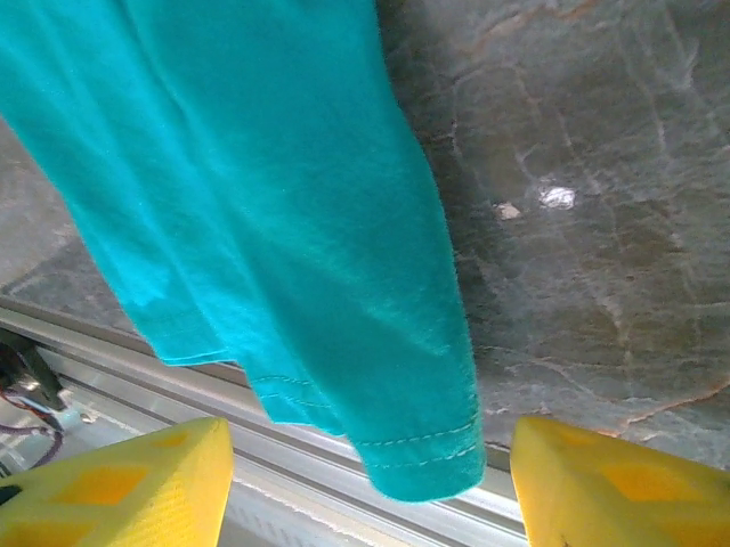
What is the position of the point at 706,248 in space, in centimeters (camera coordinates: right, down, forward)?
(5.9, -0.4, 7.8)

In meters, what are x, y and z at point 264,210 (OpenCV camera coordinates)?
(-0.020, -0.011, 0.083)

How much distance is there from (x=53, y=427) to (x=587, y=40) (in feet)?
1.638

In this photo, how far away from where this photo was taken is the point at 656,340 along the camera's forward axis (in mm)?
91

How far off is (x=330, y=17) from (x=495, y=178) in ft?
0.140

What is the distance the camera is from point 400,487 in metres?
0.099

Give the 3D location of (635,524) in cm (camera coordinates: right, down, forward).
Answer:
(3.3, 3.2, 5.5)

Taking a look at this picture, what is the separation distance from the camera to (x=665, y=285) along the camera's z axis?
84 millimetres

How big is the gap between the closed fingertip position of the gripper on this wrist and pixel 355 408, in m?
0.007

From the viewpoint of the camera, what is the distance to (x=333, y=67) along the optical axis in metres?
0.074

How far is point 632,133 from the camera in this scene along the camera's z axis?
7.4 cm

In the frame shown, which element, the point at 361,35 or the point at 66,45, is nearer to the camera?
the point at 361,35

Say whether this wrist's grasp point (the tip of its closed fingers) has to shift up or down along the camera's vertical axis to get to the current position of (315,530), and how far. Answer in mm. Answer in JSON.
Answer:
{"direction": "down", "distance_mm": 102}

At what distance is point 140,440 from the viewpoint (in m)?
0.079

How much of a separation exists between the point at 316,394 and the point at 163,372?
5.52 inches

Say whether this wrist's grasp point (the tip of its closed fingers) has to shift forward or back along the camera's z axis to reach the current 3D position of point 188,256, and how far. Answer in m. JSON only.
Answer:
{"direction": "forward", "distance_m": 0.026}

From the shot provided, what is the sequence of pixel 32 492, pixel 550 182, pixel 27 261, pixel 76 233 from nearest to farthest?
pixel 32 492 < pixel 550 182 < pixel 76 233 < pixel 27 261

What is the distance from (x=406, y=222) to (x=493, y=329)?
0.043 metres

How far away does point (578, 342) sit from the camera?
0.326 ft

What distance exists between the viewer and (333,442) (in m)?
0.179

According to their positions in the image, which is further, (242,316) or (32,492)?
(242,316)

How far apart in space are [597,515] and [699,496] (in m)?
0.015

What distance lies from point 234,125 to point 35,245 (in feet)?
0.659

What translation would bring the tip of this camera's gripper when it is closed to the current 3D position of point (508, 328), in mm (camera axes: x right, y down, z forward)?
(33, -21, 13)

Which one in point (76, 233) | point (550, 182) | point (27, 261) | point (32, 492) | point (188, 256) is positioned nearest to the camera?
point (32, 492)

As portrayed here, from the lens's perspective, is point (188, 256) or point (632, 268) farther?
point (188, 256)

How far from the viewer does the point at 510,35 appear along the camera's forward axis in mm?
75
